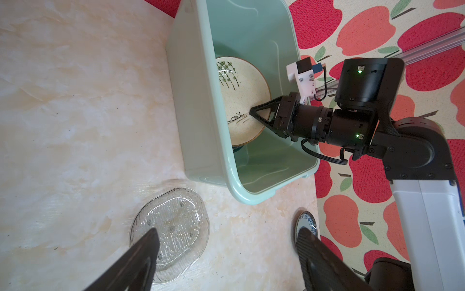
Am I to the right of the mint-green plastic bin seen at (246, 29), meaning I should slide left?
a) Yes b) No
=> b
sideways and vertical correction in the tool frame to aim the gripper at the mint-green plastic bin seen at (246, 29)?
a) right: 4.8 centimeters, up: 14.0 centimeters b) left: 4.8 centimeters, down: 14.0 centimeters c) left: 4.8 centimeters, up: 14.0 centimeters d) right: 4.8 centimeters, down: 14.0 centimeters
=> a
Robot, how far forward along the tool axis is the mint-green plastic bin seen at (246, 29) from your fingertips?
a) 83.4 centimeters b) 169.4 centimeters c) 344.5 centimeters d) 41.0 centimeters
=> d
